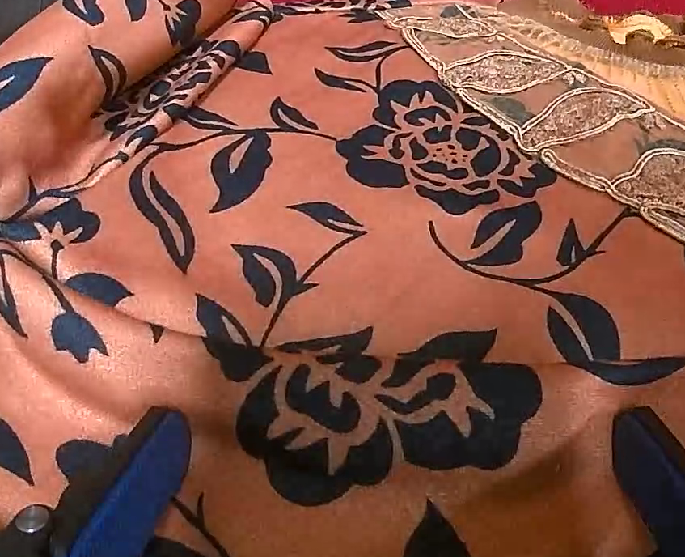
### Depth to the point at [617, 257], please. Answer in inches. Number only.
4.9

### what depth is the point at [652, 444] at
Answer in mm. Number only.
79

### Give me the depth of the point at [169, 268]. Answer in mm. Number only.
124

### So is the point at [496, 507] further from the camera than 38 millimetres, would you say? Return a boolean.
True

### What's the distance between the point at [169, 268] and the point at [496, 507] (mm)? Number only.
95

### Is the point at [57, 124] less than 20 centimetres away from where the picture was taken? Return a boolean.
True

